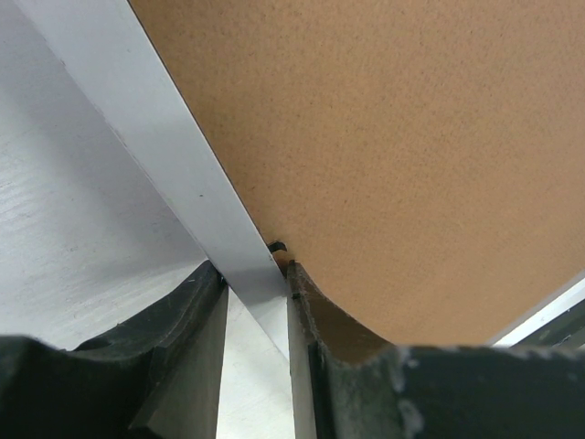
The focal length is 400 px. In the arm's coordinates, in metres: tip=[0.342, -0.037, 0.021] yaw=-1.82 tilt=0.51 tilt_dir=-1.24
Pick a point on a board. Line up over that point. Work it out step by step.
Board: pixel (430, 137)
Spot straight below the gripper: (253, 269)
Gap right in the image ~ 0.070 m
Gap up in the image ~ 0.042 m
Image right, in the arm's axes = (cos(yaw), sin(yaw)) = (cos(-1.82), sin(-1.82)) = (-0.247, -0.969)
Image up, in the arm's axes = (-sin(yaw), cos(yaw)) = (0.969, -0.247)
Move = gap right * image right + gap up * image up = 0.070 * (-0.247, -0.969) + 0.042 * (0.969, -0.247) = (0.023, -0.078) m
New position = tip + move = (0.342, -0.037) + (0.023, -0.078) = (0.365, -0.115) m
Distance to move = sqrt(0.023**2 + (-0.078)**2) = 0.081 m
Lined up to begin with (within 0.02 m)? 0.081 >= 0.02, so no
